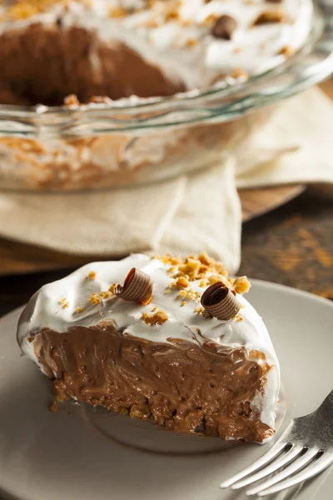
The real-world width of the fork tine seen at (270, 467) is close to 0.3 centimeters.
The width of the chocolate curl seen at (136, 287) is 1.6 centimeters.
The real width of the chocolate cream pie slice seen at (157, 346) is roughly 6.8 centimeters.
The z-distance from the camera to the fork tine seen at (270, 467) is 48.5 centimeters.
